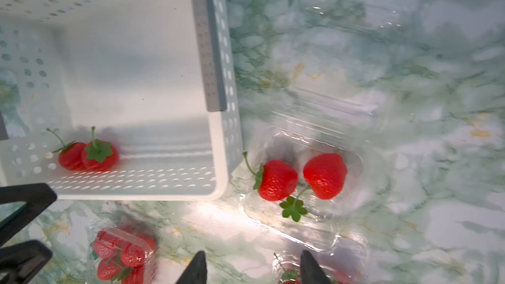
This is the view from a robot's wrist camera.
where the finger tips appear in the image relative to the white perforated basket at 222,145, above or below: below
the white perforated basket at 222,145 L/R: left
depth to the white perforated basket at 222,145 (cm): 15.8
